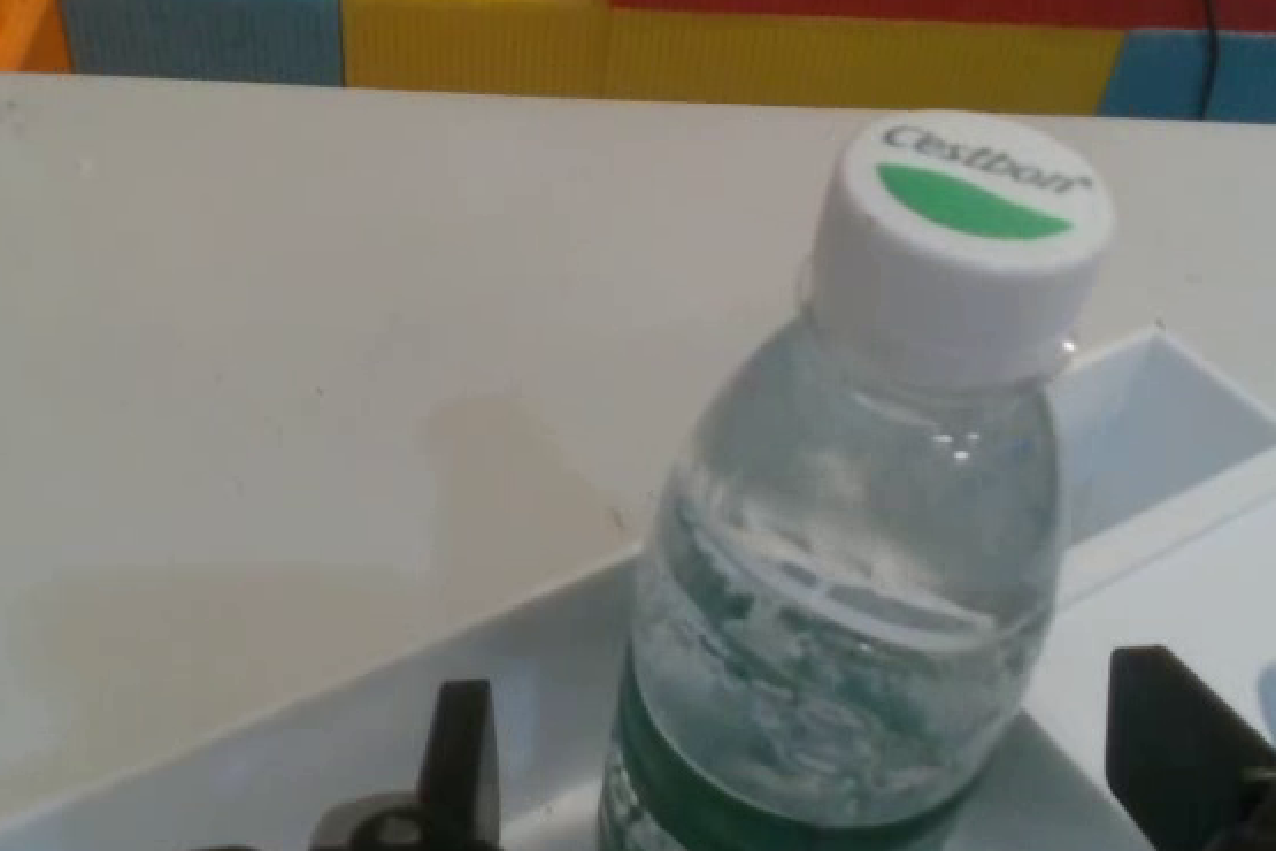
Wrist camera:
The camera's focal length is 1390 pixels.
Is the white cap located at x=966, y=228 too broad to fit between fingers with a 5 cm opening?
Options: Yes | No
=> No
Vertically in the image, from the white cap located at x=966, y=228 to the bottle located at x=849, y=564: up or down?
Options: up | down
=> down
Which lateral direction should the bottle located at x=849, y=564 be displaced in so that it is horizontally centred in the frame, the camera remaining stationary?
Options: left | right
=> left
